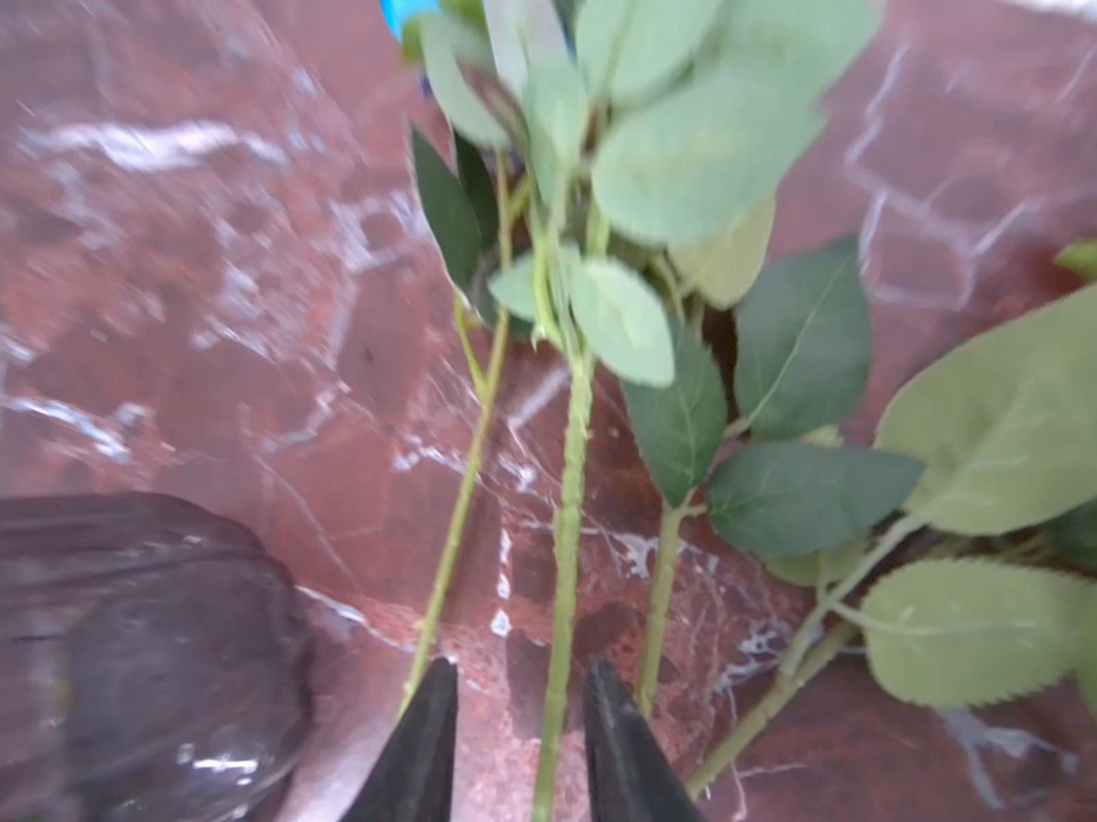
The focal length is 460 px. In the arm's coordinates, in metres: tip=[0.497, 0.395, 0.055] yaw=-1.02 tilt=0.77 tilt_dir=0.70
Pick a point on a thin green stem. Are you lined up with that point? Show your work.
Thin green stem: pixel (561, 553)
Where the gripper would land if it went straight down: (529, 646)
Gap right in the picture ≈ 0.011 m
Gap up in the picture ≈ 0.023 m
Picture right, in the arm's axes = (cos(yaw), sin(yaw)) = (cos(-1.02), sin(-1.02)) = (0.523, -0.852)
Picture up, in the arm's axes = (-sin(yaw), cos(yaw)) = (0.852, 0.523)
Move = gap right × picture right + gap up × picture up = 0.011 × (0.523, -0.852) + 0.023 × (0.852, 0.523) = (0.025, 0.003) m
Goal = tip + move = (0.497, 0.395) + (0.025, 0.003) = (0.522, 0.398) m
Length of the move = √(0.025² + 0.003²) = 0.025 m
Lined up (within 0.02 m)? 0.025 ≥ 0.02, so no
